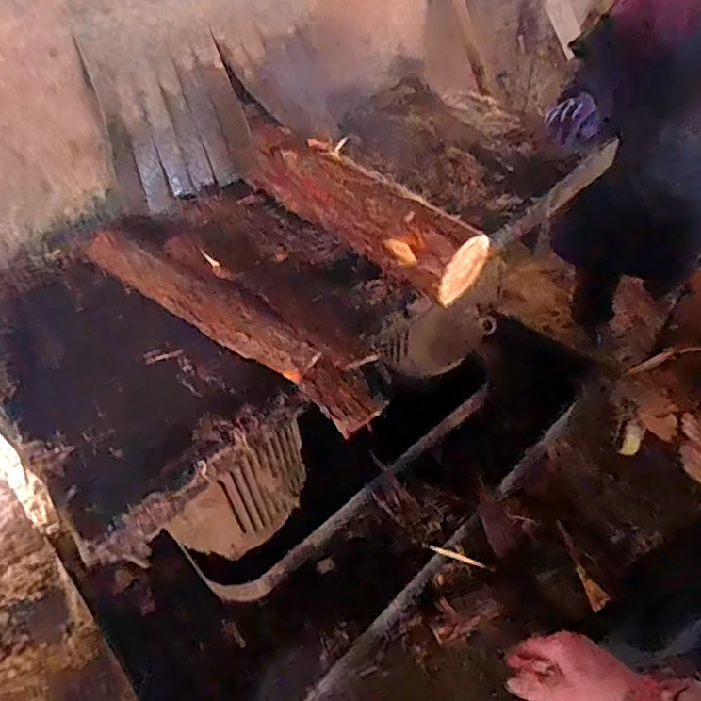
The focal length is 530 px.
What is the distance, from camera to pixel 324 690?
3.740 feet

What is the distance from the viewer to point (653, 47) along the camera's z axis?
118.1cm

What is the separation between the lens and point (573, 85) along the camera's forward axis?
109.8 centimetres

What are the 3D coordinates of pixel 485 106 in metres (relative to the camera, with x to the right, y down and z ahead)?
(0.301, -0.542, 1.187)

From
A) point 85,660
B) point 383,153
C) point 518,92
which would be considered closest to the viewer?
point 383,153

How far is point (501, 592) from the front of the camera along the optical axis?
1.282m

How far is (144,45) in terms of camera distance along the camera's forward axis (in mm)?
826

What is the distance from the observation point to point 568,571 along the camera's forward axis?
52.29 inches

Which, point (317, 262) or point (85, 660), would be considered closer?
point (317, 262)

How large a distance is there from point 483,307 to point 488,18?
136.9 centimetres

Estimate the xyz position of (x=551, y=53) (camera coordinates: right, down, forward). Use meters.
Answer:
(0.732, -1.082, 1.941)

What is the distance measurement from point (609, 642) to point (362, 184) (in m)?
1.188

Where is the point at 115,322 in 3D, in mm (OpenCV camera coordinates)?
(-352, -42, 800)

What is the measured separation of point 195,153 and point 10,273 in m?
0.360

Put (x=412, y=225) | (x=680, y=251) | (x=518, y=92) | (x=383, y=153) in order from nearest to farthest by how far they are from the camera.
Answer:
(x=412, y=225) < (x=383, y=153) < (x=680, y=251) < (x=518, y=92)

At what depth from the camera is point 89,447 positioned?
2.144ft

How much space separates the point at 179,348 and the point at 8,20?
1.584 feet

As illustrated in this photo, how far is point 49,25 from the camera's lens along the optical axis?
0.732 m

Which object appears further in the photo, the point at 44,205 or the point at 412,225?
the point at 44,205

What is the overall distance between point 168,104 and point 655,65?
1.073 metres

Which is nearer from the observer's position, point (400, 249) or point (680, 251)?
point (400, 249)

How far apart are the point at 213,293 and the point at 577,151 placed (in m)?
0.774

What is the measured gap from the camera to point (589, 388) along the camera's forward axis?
159.8 cm
